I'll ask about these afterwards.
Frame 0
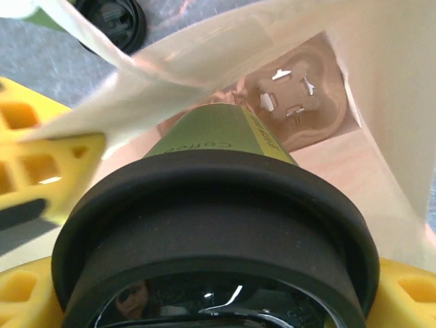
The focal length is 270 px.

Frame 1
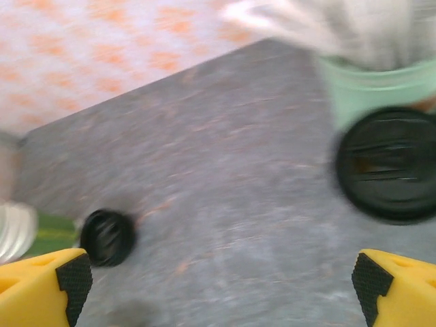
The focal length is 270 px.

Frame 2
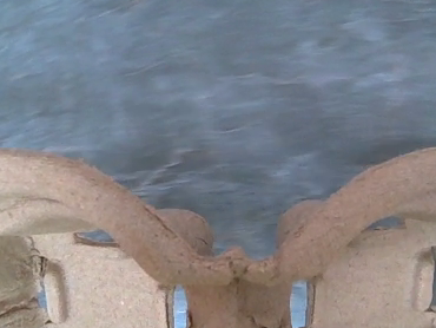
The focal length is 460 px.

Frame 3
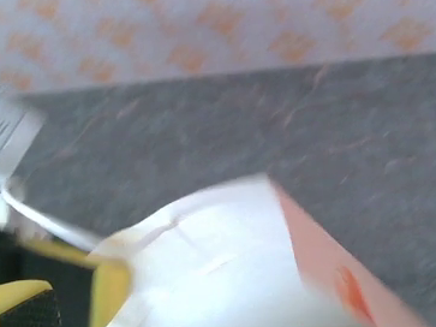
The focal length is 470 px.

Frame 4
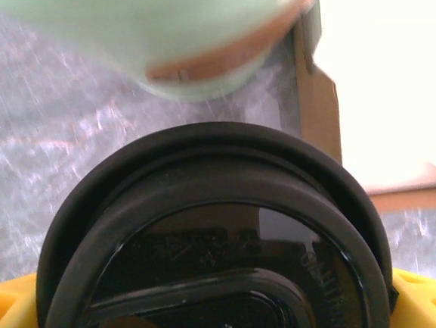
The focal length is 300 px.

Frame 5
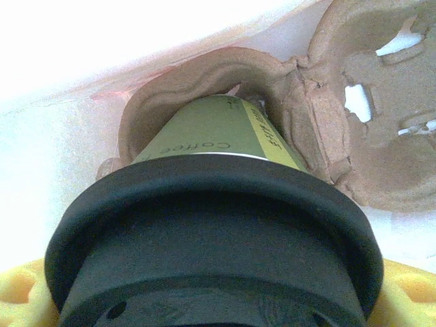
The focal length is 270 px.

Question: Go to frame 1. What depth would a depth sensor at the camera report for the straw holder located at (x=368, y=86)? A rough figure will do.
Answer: about 19 cm

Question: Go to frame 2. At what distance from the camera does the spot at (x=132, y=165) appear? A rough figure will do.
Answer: about 19 cm

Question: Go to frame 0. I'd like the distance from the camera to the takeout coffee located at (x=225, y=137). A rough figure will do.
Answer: about 8 cm

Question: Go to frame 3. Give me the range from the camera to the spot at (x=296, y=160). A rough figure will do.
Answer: about 54 cm

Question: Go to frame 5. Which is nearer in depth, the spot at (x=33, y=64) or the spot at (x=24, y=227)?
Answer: the spot at (x=33, y=64)

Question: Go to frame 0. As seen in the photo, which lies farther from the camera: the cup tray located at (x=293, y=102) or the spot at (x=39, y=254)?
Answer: the spot at (x=39, y=254)

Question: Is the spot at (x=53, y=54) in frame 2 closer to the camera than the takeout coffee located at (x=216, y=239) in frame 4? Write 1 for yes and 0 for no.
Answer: 0

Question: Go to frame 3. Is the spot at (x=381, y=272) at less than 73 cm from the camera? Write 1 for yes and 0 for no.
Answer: 1

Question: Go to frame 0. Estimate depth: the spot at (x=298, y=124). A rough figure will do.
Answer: about 26 cm

